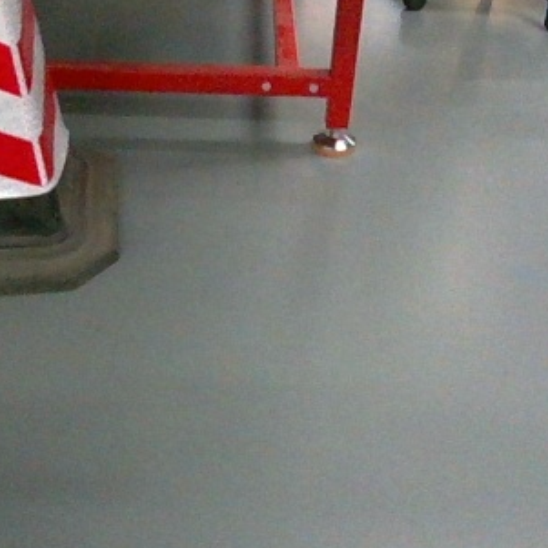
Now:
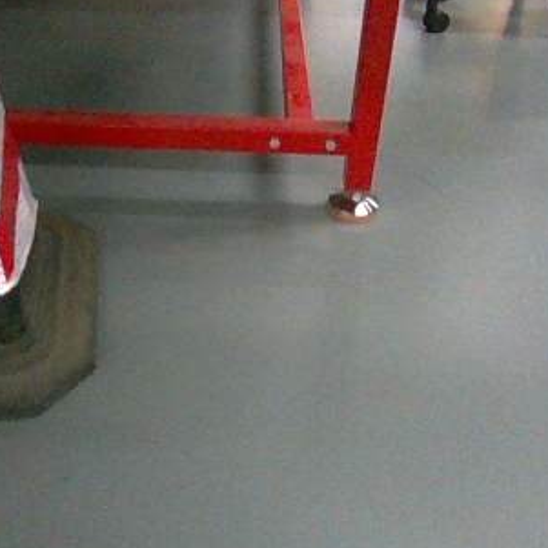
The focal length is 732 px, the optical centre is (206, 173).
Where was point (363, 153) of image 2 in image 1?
[341, 95]
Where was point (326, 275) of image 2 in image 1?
[310, 194]
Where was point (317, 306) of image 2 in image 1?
[301, 216]
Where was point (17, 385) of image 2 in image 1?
[57, 265]
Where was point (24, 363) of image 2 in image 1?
[62, 250]
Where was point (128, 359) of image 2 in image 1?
[145, 252]
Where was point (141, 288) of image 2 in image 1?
[154, 203]
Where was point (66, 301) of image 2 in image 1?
[93, 208]
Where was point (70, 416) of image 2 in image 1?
[99, 290]
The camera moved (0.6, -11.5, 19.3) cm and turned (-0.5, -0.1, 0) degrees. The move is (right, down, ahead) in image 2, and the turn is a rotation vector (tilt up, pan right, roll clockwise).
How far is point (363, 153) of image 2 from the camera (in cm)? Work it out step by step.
In image 1: (341, 95)
Lens distortion: small
Without the rotation = (341, 95) rotated by (0.5, 0.1, 0) degrees = (342, 89)
Disparity in y = 89 − 153 = -64 px
Pixels from centre = 89 − 173 = -84 px
Depth = (focal length × move down − pixels from centre × move ahead) ÷ disparity = (732 × (-11.5) − (-84) × 19.3) ÷ (-64) = (-8418 − (-1621.2)) ÷ (-64) = -6796.8 ÷ (-64) = 106.2 cm
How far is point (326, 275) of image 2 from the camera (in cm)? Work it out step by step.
In image 1: (310, 194)
Lens distortion: small
Without the rotation = (310, 194) rotated by (0.5, 0.1, 0) degrees = (311, 188)
Disparity in y = 188 − 275 = -87 px
Pixels from centre = 188 − 173 = 15 px
Depth = (focal length × move down − pixels from centre × move ahead) ÷ disparity = (732 × (-11.5) − 15 × 19.3) ÷ (-87) = (-8418 − 289.5) ÷ (-87) = -8707.5 ÷ (-87) = 100.1 cm
